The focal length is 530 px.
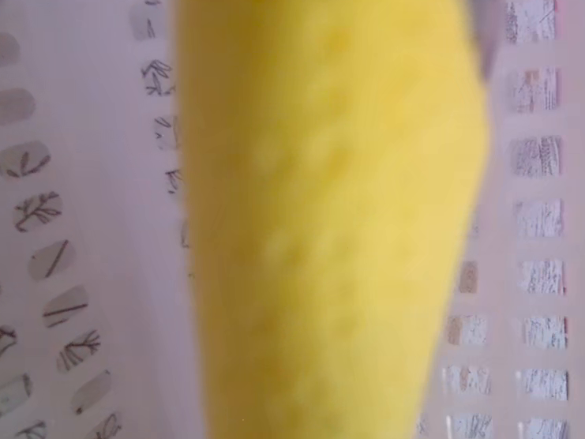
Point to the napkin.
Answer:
(316, 191)

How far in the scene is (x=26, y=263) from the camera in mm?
112

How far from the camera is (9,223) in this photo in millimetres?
109

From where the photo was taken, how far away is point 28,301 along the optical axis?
4.45 inches

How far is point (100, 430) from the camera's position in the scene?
0.421 ft
